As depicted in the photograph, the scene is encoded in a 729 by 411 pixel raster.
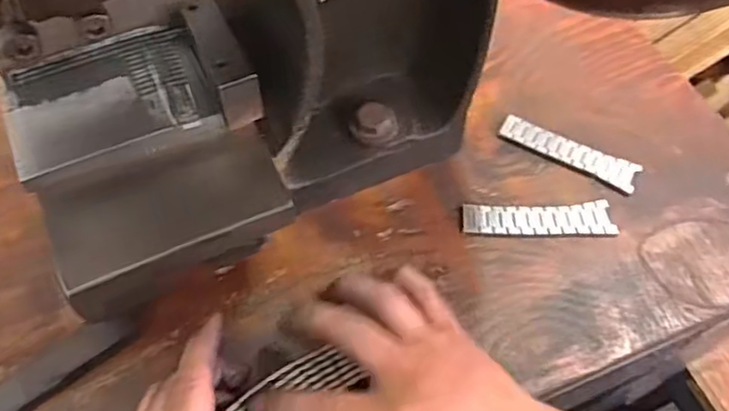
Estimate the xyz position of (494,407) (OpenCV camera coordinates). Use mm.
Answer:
(60, 93, 297)

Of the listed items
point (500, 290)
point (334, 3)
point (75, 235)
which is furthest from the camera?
point (500, 290)

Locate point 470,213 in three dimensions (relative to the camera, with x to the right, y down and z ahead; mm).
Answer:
(66, 5, 394)

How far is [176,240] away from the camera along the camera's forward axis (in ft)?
0.957

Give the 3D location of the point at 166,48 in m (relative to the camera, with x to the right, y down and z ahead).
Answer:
(-0.107, -0.085, 0.339)

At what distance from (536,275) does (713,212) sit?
12.5 cm

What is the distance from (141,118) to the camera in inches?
12.31

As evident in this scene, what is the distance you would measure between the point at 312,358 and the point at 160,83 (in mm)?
162

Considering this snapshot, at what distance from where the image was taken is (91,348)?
339 mm

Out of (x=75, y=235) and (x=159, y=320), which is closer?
(x=75, y=235)

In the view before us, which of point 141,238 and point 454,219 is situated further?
point 454,219

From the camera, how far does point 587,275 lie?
374 millimetres

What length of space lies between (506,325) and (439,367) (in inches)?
2.95

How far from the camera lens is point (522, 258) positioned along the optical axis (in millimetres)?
380

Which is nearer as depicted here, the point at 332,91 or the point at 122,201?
the point at 122,201

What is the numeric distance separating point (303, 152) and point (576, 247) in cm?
17.6

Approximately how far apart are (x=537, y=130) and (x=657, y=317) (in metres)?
0.139

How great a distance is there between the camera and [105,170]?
0.992 ft

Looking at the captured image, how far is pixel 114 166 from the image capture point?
0.996 ft

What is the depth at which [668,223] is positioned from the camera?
0.398 meters

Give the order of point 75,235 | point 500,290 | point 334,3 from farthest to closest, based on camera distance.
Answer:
point 500,290
point 334,3
point 75,235

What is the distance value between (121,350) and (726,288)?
0.347 m

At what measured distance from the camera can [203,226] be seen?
29.6 centimetres
